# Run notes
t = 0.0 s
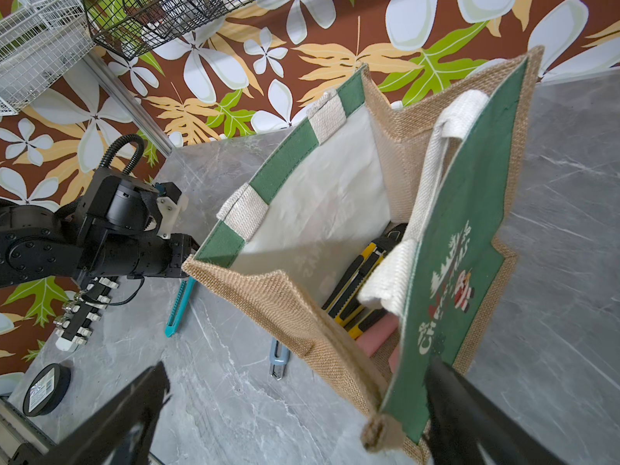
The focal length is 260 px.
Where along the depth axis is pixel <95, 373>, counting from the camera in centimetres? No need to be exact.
46
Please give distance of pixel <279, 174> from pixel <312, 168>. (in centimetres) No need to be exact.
4
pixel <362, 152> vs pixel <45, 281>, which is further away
pixel <45, 281>
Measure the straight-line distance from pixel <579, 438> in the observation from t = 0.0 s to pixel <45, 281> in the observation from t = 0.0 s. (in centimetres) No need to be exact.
95
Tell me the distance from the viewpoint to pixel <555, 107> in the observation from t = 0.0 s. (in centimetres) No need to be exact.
44
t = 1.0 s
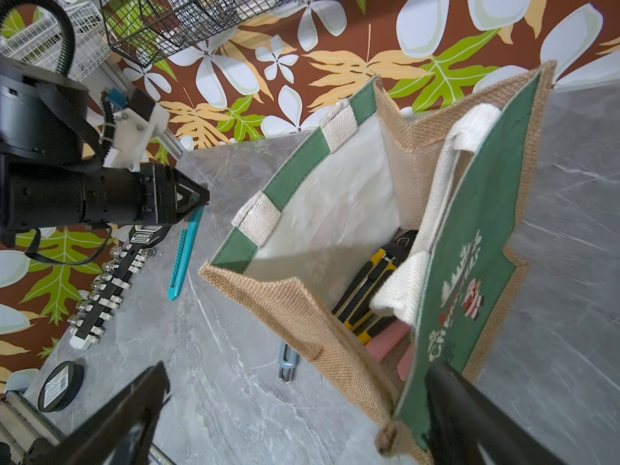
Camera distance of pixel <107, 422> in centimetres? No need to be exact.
6
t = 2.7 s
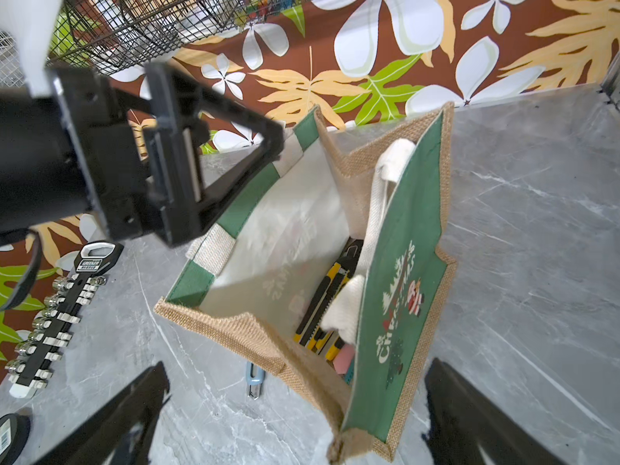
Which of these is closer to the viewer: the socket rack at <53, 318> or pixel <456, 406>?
pixel <456, 406>
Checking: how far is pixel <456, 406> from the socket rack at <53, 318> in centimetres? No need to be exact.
77
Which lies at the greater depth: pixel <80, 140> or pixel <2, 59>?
pixel <2, 59>
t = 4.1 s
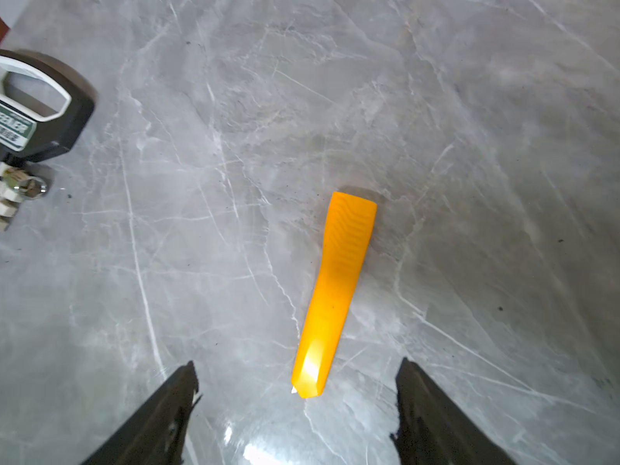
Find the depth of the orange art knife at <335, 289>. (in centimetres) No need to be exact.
19
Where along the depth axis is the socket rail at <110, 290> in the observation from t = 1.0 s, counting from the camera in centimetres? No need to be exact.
57
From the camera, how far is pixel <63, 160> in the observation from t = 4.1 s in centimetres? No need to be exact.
23
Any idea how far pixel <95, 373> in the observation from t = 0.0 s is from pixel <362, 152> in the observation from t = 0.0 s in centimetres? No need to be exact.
59
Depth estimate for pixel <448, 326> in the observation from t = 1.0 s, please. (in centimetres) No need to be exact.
25
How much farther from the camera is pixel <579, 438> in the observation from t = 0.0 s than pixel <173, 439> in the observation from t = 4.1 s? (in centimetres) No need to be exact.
17
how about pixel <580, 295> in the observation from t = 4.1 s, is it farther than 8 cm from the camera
yep
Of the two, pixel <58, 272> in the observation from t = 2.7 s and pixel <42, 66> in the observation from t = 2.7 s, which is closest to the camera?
pixel <42, 66> in the observation from t = 2.7 s
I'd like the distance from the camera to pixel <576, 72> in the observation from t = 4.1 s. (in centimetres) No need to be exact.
22
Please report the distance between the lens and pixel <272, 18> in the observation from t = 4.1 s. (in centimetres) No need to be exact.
25
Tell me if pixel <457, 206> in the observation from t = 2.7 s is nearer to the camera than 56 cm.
yep
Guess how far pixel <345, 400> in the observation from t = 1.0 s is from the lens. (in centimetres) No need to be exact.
33
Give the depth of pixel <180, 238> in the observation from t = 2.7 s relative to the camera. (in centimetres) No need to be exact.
11
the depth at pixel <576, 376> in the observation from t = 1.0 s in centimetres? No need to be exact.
28
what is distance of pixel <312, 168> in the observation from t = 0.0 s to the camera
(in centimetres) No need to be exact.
28
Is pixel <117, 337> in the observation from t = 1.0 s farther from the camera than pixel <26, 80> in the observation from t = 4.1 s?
yep
